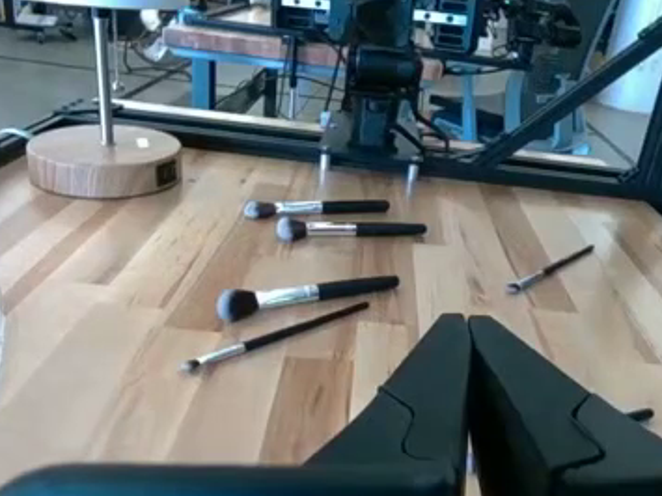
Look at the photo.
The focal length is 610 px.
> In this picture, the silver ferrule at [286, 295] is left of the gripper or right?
Left.
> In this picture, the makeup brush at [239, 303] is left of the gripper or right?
Left.
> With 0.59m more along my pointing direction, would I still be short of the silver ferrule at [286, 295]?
No.
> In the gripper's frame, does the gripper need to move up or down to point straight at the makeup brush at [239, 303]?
Down.
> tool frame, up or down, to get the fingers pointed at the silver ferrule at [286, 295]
Down.
